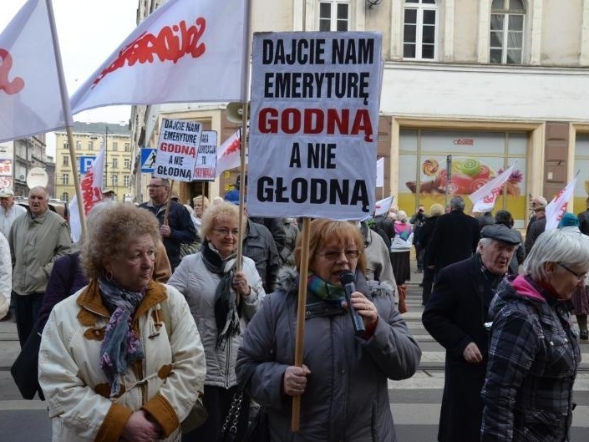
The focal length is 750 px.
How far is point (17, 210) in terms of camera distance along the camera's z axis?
12323 millimetres

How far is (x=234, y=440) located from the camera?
177 inches

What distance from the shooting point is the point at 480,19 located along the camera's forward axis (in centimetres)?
2263

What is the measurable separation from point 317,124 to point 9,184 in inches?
706

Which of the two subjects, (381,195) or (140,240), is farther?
(381,195)

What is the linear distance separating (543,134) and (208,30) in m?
19.8

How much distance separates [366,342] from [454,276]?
1.76m

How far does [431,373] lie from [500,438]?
16.5 feet

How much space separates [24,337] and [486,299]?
499 centimetres

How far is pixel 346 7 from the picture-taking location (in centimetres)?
2263

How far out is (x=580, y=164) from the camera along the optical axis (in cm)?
2320

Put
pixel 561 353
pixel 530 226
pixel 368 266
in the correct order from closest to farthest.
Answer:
pixel 561 353
pixel 368 266
pixel 530 226

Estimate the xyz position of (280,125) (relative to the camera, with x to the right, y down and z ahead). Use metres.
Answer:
(-0.07, -0.44, 3.44)

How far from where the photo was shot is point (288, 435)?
10.8 ft

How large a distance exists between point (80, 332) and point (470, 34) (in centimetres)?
2167

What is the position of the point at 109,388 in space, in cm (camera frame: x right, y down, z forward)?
(-79, 72, 321)

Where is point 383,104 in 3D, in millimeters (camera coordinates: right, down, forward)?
(2714, -3559, 22911)

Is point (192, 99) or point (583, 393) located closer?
point (192, 99)

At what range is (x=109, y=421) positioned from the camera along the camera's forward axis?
3122mm

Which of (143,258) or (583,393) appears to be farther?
(583,393)

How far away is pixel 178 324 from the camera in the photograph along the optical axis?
134 inches

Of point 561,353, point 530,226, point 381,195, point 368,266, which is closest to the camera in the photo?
point 561,353

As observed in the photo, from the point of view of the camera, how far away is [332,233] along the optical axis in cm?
337
